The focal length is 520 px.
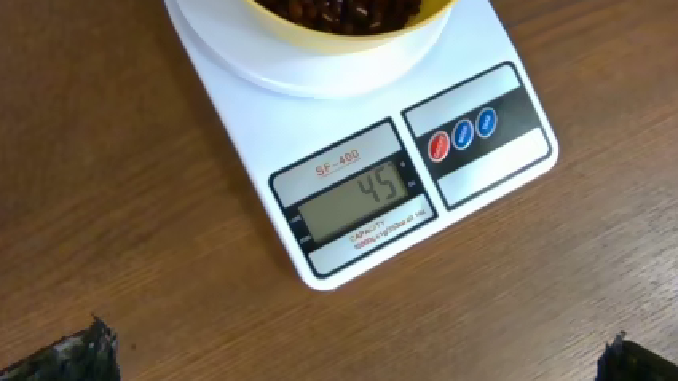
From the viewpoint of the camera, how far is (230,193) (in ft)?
0.87

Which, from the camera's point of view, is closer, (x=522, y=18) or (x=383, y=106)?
(x=383, y=106)

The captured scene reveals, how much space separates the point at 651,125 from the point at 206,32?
0.26m

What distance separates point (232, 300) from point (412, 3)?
16.6 centimetres

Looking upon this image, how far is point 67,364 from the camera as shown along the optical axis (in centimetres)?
8.3

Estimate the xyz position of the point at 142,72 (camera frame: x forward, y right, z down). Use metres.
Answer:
(0.268, -0.100, -0.060)

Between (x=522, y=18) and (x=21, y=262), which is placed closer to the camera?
(x=21, y=262)

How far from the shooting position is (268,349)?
0.26 m

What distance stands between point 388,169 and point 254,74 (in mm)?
78

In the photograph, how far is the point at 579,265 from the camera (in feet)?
0.92

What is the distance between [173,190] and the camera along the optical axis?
26.2cm

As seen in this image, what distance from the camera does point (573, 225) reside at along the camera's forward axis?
28.3 centimetres

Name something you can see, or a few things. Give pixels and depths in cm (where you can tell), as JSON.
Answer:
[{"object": "bowl", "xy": [335, 34]}, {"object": "scale", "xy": [493, 133], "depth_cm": 26.4}, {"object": "display", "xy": [362, 196], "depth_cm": 25.3}]

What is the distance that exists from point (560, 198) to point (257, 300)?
0.569 feet

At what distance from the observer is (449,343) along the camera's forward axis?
0.877 ft

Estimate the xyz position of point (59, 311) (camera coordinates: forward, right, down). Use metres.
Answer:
(0.250, -0.131, 0.057)

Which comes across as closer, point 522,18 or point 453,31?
point 453,31

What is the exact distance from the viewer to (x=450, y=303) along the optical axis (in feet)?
0.89
